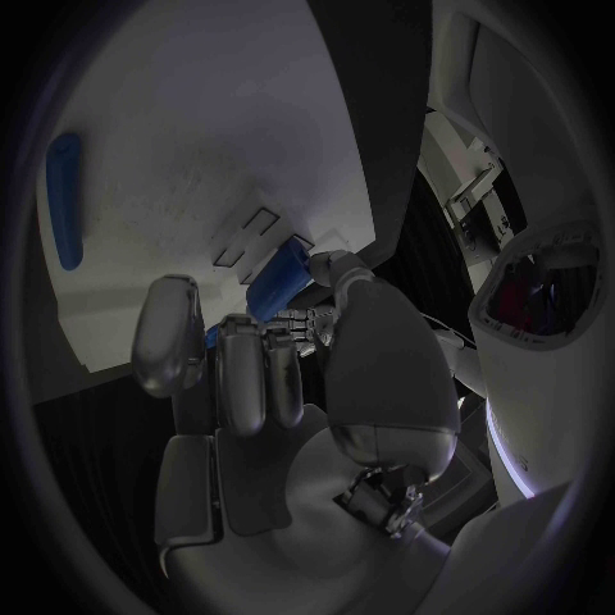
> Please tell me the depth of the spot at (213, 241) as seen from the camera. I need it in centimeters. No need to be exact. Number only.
12
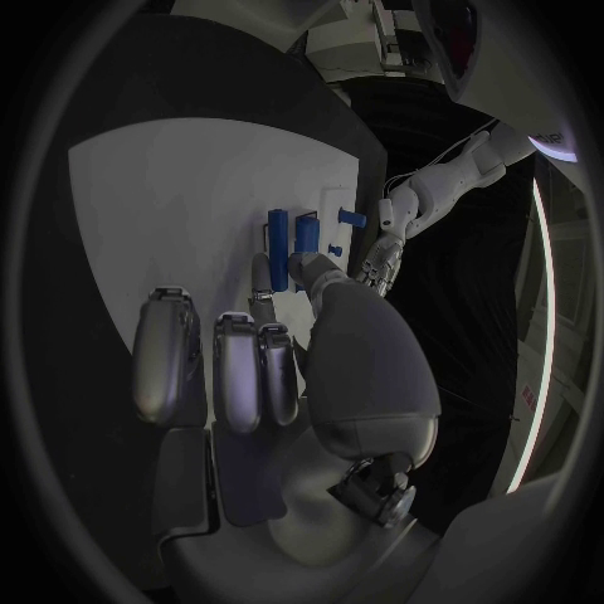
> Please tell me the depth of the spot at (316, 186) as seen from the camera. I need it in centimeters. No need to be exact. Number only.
19
